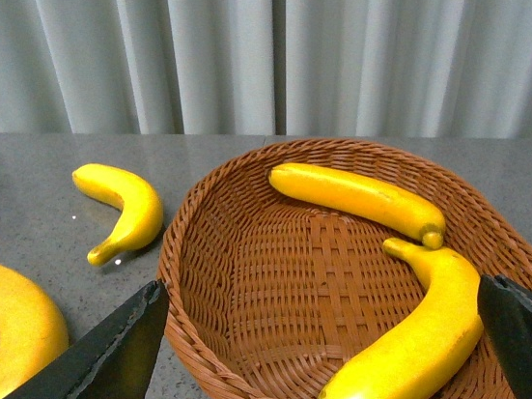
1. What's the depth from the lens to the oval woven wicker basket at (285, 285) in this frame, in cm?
31.4 centimeters
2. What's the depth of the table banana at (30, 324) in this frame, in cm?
24.7 centimeters
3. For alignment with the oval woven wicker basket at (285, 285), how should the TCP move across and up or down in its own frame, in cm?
left 0.5 centimeters / down 14.7 centimeters
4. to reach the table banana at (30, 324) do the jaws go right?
no
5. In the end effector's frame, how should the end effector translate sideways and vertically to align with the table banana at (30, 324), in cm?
left 17.1 centimeters / down 12.3 centimeters
